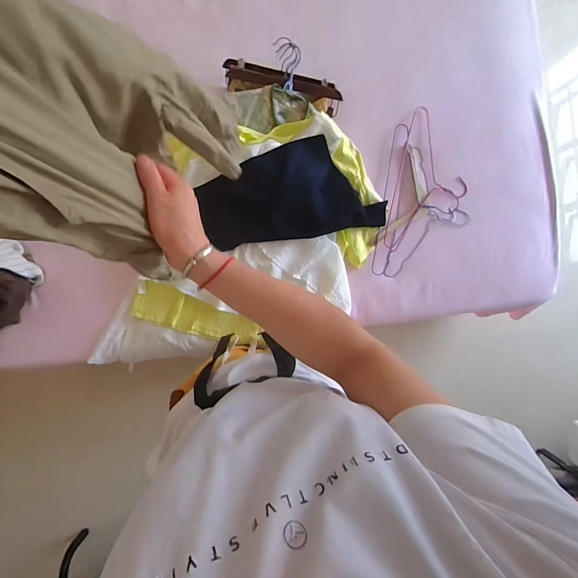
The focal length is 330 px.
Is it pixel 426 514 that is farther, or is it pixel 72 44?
pixel 72 44

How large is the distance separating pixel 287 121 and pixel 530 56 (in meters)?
0.679

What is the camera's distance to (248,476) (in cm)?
26.3

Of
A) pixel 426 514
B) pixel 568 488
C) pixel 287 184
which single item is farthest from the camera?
pixel 568 488

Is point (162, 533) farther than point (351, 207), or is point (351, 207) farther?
point (351, 207)

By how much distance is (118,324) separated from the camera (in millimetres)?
934

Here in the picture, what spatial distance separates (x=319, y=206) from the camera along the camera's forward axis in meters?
0.860

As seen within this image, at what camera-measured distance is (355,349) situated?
347mm

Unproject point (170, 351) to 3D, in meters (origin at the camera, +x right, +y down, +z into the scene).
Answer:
(-0.340, 0.179, 0.947)

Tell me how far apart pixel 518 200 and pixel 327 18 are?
74.2 centimetres

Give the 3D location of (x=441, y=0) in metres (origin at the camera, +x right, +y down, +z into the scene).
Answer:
(0.396, -0.750, 0.858)

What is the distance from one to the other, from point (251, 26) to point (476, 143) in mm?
732

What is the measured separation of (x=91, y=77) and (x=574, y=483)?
6.229 ft

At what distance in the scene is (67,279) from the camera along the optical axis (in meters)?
0.967

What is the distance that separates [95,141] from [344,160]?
716mm

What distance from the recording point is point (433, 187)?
3.082 feet

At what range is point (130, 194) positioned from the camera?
12.81 inches

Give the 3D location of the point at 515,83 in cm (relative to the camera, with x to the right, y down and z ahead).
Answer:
(62.1, -56.5, 90.6)

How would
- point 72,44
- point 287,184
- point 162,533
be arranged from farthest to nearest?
point 287,184 > point 72,44 > point 162,533

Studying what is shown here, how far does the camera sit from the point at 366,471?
23.3 centimetres

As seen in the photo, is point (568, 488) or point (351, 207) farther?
point (568, 488)

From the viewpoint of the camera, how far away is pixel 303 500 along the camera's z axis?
0.235 meters

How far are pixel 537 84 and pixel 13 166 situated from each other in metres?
1.208
